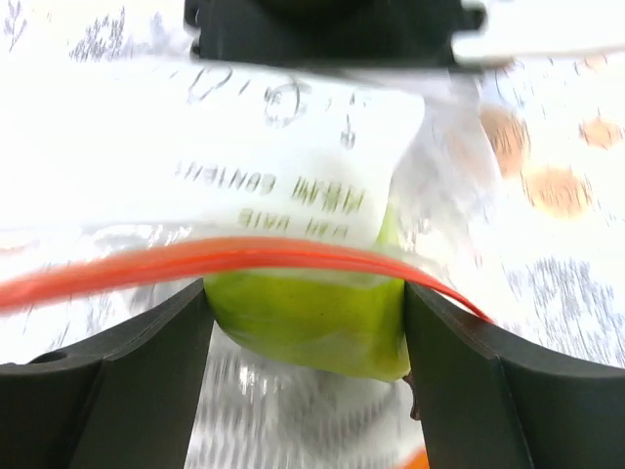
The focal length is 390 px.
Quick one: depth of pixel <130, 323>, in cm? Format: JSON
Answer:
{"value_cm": 9.7}
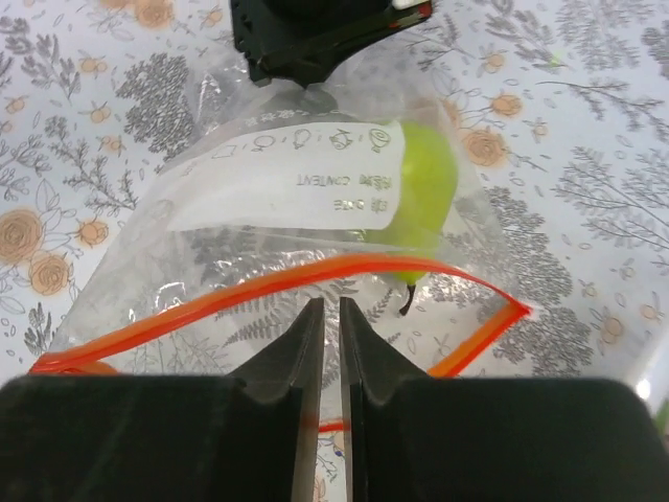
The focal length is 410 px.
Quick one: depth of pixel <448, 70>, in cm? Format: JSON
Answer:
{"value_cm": 30.2}
